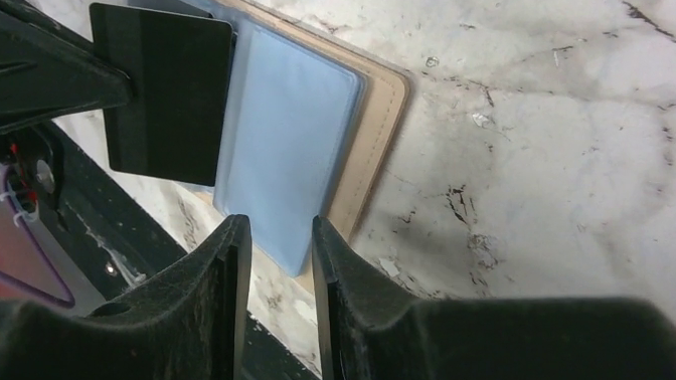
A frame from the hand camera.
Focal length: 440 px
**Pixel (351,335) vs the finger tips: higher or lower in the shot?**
lower

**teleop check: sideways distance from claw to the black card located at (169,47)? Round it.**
left 0.05 meters

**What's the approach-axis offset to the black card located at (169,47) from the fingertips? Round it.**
0.07 meters

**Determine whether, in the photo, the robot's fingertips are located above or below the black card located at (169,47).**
below

